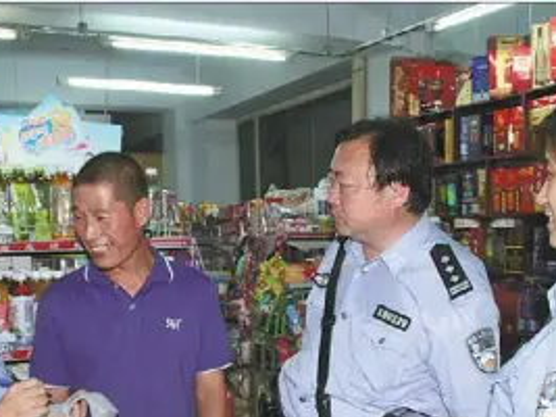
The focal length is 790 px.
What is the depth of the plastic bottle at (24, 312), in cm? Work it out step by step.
Edges: (23, 279), (21, 345)
Physical span ≈ 28.6 cm
Apparent span = √((23 - 21)² + (345 - 279)²) = 66 px
Distance = focal length × physical span / apparent span = 790 × 28.6 / 66 = 342.3 cm
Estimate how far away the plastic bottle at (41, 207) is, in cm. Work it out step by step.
Edges: (41, 175), (42, 240)
Physical span ≈ 29.8 cm
Apparent span = √((42 - 41)² + (240 - 175)²) = 65 px
Distance = focal length × physical span / apparent span = 790 × 29.8 / 65 = 362.2 cm
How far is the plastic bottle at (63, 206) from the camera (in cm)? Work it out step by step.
Edges: (59, 173), (63, 239)
Physical span ≈ 30.2 cm
Apparent span = √((63 - 59)² + (239 - 173)²) = 66 px
Distance = focal length × physical span / apparent span = 790 × 30.2 / 66 = 361.5 cm
